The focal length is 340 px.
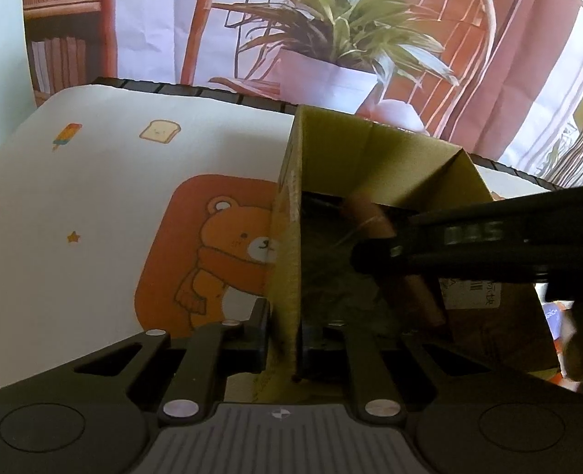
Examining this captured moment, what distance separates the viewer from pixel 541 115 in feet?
1.42

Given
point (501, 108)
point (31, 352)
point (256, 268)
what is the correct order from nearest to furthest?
1. point (31, 352)
2. point (256, 268)
3. point (501, 108)

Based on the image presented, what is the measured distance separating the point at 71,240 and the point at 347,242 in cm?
22.8

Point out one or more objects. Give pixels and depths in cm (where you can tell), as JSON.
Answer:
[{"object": "red tube", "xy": [368, 214]}, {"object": "potted-plant backdrop", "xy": [333, 35], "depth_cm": 40.1}, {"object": "open cardboard box", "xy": [384, 154], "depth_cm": 26.7}]

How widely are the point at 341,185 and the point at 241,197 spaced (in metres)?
0.09

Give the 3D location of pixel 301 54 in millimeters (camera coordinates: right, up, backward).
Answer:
(15, 250, -426)

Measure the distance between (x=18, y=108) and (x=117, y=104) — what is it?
1.323ft

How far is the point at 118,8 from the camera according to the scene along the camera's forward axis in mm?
366

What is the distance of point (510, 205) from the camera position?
9.8 cm

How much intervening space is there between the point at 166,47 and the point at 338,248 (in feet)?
1.28

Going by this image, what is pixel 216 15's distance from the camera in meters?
0.39

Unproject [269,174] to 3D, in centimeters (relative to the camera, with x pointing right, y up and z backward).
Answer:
(-2.2, 6.4, -34.6)

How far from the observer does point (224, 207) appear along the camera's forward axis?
304 millimetres

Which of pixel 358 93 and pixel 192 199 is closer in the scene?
pixel 192 199

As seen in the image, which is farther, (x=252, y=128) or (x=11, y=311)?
(x=252, y=128)

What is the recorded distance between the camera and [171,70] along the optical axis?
45.3 cm

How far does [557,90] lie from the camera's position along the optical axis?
1.286ft

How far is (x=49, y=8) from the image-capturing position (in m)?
0.34
